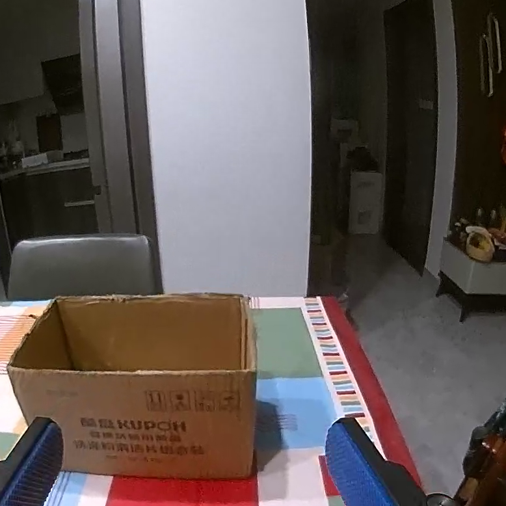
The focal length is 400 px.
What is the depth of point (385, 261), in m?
2.845
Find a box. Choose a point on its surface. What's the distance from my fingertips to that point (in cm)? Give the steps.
Where the fingertips would meet: pixel (198, 420), depth: about 12.9 cm
Box: pixel (147, 385), depth: about 33.5 cm
Forward = object depth - fingertip depth = 33.5 - 12.9 = 20.6 cm
Right of the fingertips: about -4.1 cm
Down from the fingertips: about 2.8 cm
Straight-line distance = sqrt(forward^2 + right^2 + down^2) = sqrt(20.6^2 + (-4.1)^2 + 2.8^2) = 21.2 cm
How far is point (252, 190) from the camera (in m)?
1.434
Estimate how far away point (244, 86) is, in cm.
125.1
